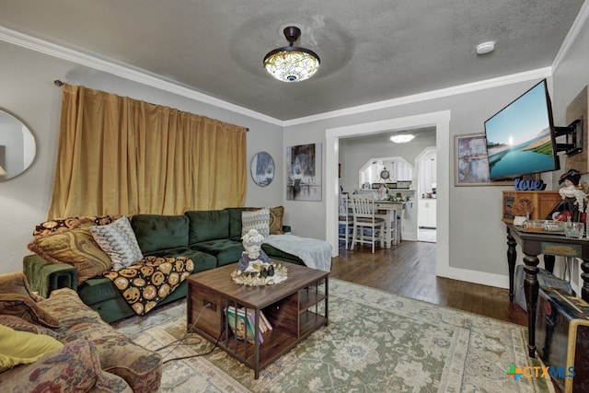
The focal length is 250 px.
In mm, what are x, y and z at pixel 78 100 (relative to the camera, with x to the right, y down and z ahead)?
(-2142, -950, 2521)

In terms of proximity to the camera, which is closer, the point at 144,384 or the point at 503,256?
the point at 144,384

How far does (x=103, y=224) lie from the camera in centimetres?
250

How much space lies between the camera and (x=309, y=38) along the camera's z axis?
7.43 feet

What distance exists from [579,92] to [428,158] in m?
6.08

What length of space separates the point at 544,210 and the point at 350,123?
8.88 ft

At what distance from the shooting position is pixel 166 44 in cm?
238

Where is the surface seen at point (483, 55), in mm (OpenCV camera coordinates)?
(1883, -1402, 2529)

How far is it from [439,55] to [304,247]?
2.50m

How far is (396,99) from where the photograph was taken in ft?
12.1

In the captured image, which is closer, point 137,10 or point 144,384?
point 144,384

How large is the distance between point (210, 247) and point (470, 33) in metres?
3.33

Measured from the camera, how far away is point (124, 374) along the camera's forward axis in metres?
0.89

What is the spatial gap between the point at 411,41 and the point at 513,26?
77cm

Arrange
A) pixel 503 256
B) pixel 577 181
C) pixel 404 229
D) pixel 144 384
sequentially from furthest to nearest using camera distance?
pixel 404 229 > pixel 503 256 > pixel 577 181 > pixel 144 384

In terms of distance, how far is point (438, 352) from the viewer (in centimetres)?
178

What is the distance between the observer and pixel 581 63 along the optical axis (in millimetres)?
2023

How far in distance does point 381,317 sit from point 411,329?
0.26 metres

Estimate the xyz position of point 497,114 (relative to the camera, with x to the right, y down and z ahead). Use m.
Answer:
(2.10, -0.85, 2.62)

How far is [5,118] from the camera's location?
7.19 ft

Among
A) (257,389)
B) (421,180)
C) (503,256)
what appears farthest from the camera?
(421,180)

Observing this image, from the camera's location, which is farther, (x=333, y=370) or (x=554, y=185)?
(x=554, y=185)

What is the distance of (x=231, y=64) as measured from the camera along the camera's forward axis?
2754 mm
